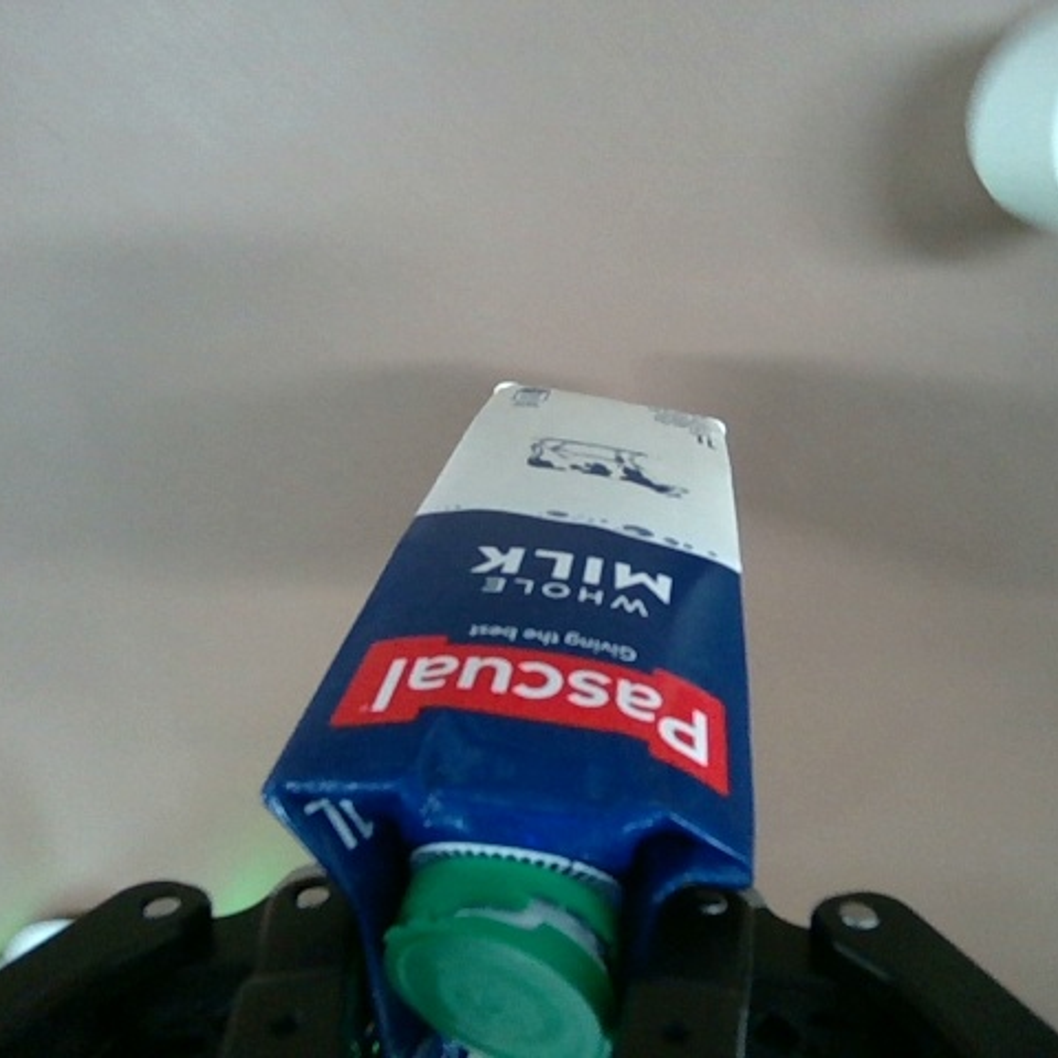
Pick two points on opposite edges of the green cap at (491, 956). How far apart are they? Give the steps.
True span ≈ 2.7 cm
Edge pixels: (386, 953), (606, 960)
Span in pixels = √((606 - 386)² + (960 - 953)²) = 220 px
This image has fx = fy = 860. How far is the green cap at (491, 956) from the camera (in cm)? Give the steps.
Distance = focal length × true span / span in pixels = 860 × 2.7 / 220 = 10.6 cm
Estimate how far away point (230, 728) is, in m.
0.505
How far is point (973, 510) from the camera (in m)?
0.398
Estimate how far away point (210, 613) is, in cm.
46.8
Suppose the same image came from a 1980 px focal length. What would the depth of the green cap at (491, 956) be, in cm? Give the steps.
Distance = focal length × true span / span in pixels = 1980 × 2.7 / 220 = 24.3 cm
